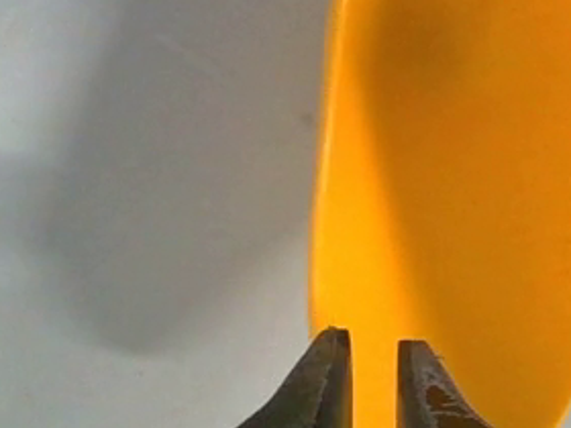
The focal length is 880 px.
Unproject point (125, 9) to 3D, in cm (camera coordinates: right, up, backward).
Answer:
(-3.2, 4.2, -18.6)

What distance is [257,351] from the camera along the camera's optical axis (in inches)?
8.00

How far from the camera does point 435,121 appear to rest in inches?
6.96

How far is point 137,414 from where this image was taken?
198 mm

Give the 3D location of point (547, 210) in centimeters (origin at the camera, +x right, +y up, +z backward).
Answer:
(5.1, 0.1, -16.6)

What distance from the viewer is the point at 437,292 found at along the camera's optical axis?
17.2 cm

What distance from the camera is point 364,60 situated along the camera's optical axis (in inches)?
7.05

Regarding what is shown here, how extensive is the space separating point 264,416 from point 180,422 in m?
0.099

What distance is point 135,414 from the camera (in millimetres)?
198

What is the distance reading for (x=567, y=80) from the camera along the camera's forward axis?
0.550 feet

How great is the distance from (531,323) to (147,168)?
86 mm

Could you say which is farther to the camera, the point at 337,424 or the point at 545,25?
the point at 545,25

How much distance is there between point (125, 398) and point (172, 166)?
5.2 cm

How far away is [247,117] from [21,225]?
0.171ft

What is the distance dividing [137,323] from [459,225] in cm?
7.4

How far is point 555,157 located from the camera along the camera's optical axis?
0.167 meters

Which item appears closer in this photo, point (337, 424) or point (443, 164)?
point (337, 424)

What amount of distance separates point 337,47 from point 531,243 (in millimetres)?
53

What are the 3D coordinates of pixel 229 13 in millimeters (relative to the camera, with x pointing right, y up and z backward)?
(-11, 43, -191)

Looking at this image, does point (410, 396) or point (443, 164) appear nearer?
point (410, 396)

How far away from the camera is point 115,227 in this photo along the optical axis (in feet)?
0.627
